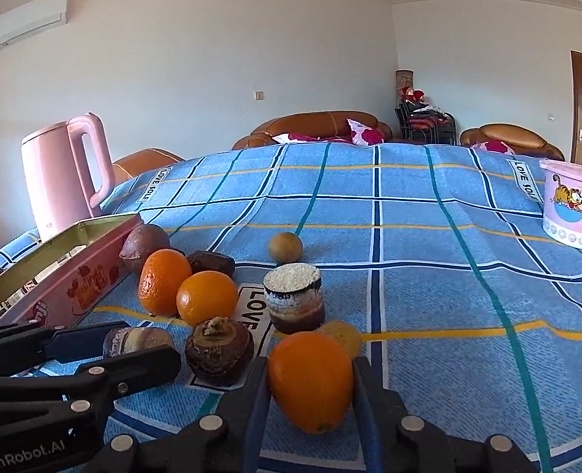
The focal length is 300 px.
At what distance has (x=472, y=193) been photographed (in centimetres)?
34.2

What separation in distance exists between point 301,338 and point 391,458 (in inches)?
2.30

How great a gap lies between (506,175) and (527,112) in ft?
12.636

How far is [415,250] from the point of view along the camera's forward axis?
23.4 centimetres

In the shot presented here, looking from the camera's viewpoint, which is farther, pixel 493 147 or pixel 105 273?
pixel 493 147

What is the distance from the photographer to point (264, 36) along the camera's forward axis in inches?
100.18

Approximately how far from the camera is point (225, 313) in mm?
172

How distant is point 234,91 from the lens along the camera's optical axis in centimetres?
254.6

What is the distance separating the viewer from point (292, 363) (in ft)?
0.324

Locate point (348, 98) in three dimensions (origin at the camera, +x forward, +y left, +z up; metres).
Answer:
(3.421, -0.670, 1.734)

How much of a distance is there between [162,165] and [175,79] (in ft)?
4.703

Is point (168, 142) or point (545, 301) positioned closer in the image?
point (545, 301)

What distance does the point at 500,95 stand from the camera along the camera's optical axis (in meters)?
2.906

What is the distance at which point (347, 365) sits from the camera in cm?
9.9

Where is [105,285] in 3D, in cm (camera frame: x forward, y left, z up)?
(23.8, 17.2, -3.8)

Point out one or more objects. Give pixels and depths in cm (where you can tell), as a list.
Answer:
- pink kettle (64, 171): 40.3 cm
- pink cartoon tub (575, 210)

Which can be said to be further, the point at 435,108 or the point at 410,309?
the point at 435,108

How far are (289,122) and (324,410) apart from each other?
9.571ft
